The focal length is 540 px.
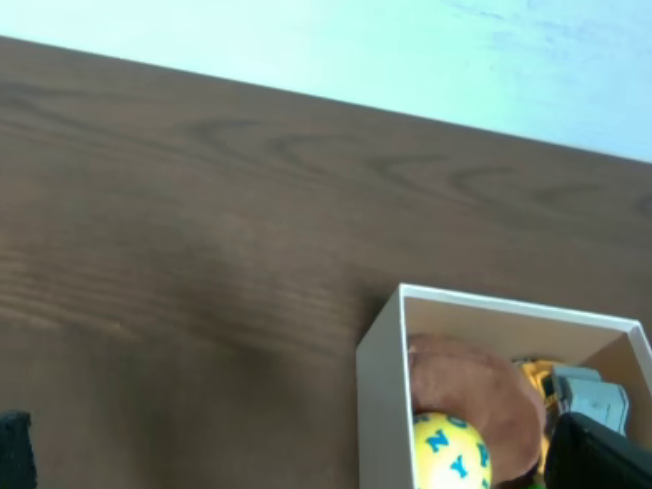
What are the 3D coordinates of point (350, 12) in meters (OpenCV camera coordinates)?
(0.024, -0.243, 0.572)

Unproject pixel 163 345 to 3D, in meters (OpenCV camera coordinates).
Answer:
(-0.125, 0.077, 0.407)

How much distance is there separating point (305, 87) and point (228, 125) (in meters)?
0.116

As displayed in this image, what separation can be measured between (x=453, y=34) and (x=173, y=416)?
478 millimetres

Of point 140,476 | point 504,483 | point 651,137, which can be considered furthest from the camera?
point 651,137

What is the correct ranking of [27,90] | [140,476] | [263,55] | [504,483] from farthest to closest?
[263,55], [27,90], [504,483], [140,476]

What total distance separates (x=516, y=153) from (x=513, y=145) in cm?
1.4

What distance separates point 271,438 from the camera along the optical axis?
38.6 cm

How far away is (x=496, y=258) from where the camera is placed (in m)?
0.557

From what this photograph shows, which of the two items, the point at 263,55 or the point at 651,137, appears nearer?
the point at 263,55

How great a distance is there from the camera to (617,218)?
64.6 cm

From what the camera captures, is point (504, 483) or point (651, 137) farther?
point (651, 137)

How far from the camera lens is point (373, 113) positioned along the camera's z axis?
0.654 meters

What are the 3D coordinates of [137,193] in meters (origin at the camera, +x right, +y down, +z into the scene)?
(-0.176, -0.047, 0.491)

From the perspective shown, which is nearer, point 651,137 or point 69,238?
point 69,238

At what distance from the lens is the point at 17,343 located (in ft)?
1.238

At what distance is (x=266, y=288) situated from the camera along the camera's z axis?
46.4 centimetres

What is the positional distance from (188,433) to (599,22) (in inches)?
22.43

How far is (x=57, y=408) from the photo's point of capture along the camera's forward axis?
14.08 inches

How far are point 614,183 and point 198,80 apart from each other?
1.693ft

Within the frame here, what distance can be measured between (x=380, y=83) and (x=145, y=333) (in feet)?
1.307

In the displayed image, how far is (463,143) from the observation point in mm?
662

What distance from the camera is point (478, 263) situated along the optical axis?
1.795ft
